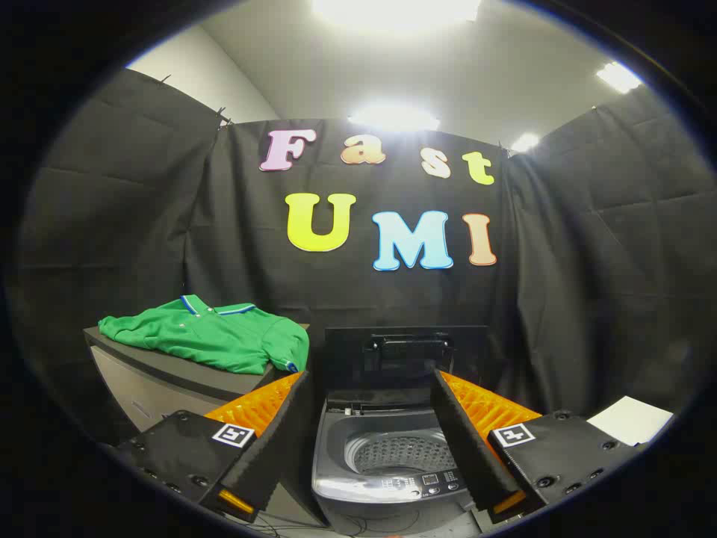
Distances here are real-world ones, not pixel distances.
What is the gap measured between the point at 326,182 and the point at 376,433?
1.139m

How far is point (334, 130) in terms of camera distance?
1.107 metres

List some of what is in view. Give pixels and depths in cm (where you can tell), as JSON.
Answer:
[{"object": "perforated drum", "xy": [402, 453]}, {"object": "green polo shirt", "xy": [211, 337], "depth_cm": 30.2}, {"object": "grey top-loading washing machine", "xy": [391, 481]}, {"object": "low cabinet", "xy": [146, 373]}, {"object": "white sheet", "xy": [629, 418]}]

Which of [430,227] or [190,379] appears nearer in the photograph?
[190,379]

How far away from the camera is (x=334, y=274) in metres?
1.027

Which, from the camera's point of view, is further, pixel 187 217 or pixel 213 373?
pixel 187 217

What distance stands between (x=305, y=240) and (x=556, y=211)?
4.068 ft

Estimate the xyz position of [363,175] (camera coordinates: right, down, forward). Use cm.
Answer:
(1.7, -52.8, 110.1)

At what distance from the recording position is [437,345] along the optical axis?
18.02 inches

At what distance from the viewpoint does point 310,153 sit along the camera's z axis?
1077 millimetres

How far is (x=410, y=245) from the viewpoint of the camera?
3.449 feet

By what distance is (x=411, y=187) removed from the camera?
1.092 metres

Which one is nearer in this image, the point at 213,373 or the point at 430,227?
the point at 213,373

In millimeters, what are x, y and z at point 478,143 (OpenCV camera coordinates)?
(757, -954, 1215)

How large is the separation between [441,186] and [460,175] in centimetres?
17.0

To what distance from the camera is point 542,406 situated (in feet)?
2.080

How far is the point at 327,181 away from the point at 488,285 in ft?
3.205

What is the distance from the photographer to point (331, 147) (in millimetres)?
1095
